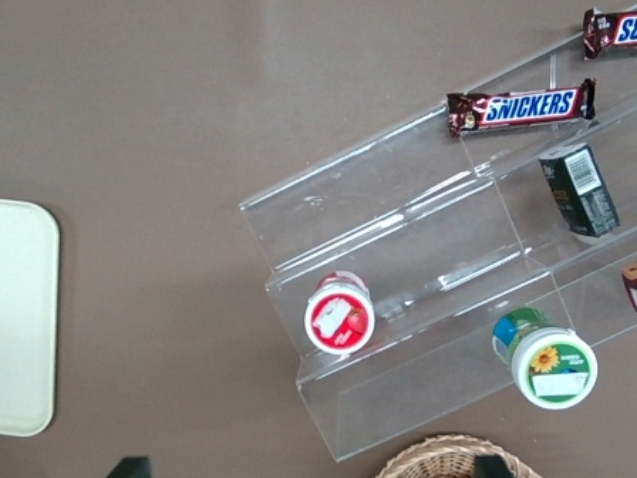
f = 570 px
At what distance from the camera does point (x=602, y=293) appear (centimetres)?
48.9
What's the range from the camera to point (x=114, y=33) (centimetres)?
57.6
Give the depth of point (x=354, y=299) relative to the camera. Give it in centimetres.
40.4
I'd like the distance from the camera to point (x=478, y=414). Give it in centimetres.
59.6
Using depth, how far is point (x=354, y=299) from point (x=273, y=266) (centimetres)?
19.8
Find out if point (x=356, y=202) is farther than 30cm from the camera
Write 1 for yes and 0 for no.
1
